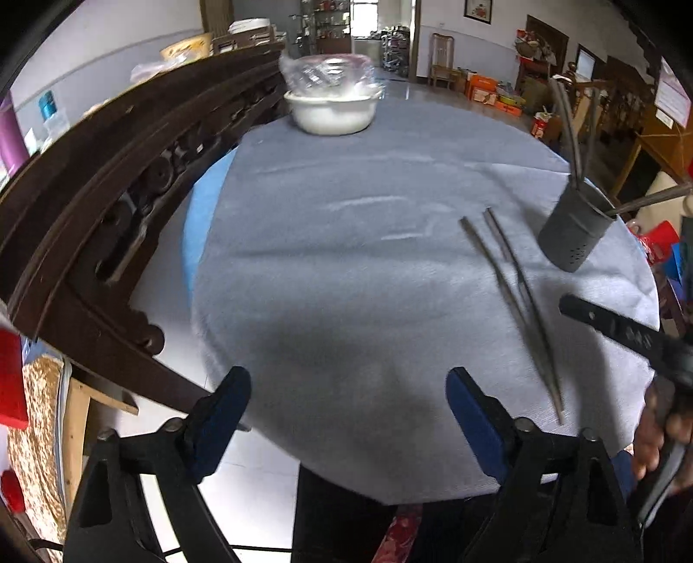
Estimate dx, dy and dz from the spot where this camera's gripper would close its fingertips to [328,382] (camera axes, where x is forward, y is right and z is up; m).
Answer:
(0.059, -0.012, -0.028)

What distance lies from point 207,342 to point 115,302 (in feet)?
0.60

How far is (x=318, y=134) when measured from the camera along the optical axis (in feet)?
1.38

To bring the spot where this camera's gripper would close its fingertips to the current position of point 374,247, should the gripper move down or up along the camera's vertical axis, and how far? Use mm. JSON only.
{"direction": "up", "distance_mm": 86}

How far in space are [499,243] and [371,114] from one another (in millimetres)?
345

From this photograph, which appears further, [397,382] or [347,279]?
[347,279]

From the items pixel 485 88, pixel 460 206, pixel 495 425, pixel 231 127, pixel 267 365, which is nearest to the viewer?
pixel 495 425

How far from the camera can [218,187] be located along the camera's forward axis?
1.125 ft

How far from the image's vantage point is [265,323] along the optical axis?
218mm

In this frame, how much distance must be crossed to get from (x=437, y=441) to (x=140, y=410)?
3.607 ft

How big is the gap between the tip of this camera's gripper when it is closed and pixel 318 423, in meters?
0.07

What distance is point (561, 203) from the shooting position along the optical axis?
200 millimetres

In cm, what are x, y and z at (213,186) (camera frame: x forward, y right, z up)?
(34.7, -20.2, 17.0)

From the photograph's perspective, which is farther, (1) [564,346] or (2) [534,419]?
(1) [564,346]

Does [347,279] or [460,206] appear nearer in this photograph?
[347,279]

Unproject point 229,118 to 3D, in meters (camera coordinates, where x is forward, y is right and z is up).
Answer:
(0.464, -0.262, 0.406)

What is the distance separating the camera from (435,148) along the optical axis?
1.341ft

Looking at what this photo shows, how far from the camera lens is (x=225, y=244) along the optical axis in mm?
272

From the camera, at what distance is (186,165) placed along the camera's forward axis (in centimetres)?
36.6

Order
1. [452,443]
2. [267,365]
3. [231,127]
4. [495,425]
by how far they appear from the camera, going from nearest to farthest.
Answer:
[495,425], [452,443], [267,365], [231,127]

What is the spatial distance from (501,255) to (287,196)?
0.888 feet

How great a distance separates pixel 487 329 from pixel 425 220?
147 millimetres

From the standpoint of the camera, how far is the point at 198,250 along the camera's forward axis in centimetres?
27.0

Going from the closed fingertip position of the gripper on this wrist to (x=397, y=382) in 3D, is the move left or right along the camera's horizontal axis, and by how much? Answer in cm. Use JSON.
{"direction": "right", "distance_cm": 3.9}

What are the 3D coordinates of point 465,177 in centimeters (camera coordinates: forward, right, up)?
(35.6, 18.9, 18.8)

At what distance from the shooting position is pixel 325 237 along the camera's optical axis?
0.905ft

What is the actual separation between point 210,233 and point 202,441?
10.83 inches
